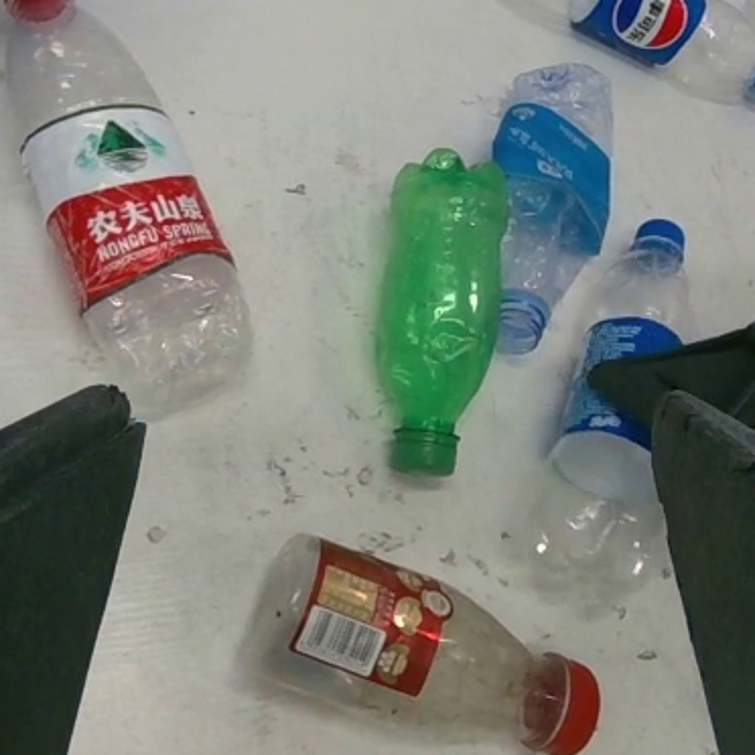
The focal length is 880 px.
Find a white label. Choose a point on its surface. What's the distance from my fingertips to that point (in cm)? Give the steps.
Where the fingertips would meet: at (389, 407), depth ~ 14.9 cm
White label: at (337, 640), depth ~ 32.8 cm
Ahead = object depth - fingertip depth = 32.8 - 14.9 = 17.9 cm
Right of the fingertips ~ -2.5 cm
Down from the fingertips ~ 10.8 cm
Total distance = sqrt(ahead**2 + right**2 + down**2) = sqrt(17.9**2 + (-2.5)**2 + 10.8**2) = 21.1 cm
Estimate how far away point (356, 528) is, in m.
0.405
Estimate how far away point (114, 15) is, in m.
0.483
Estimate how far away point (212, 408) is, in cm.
40.5
